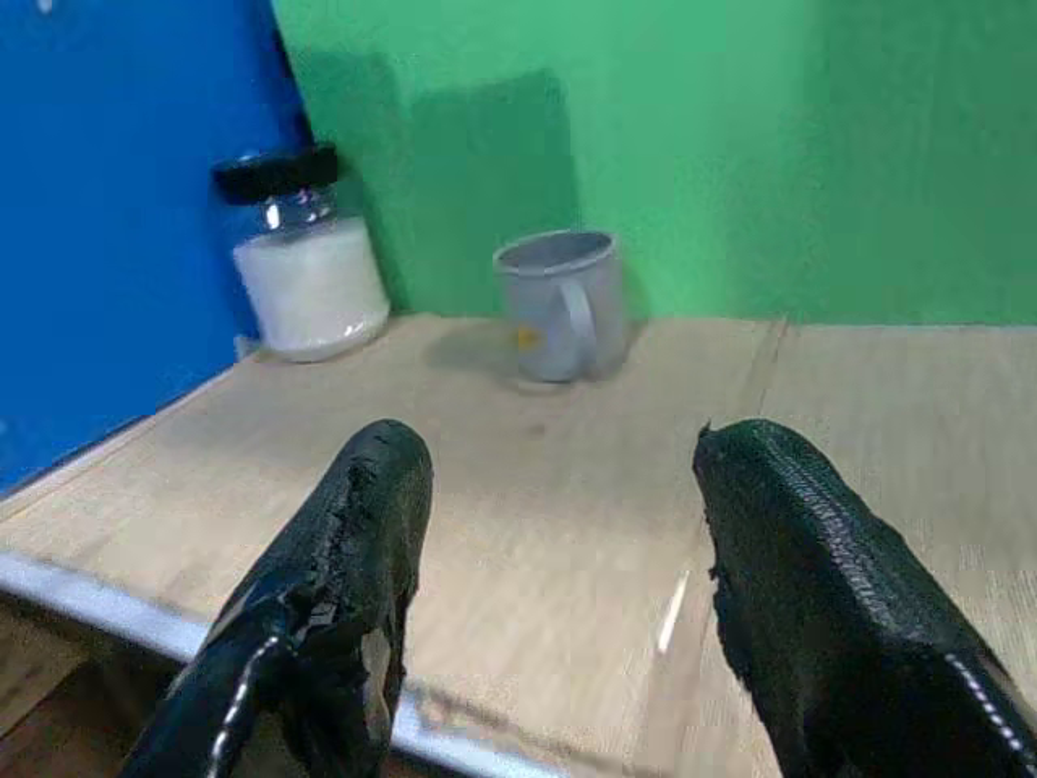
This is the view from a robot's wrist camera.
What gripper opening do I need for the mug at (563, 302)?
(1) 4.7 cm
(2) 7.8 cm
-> 2
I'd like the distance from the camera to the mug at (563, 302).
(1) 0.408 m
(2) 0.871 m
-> 1
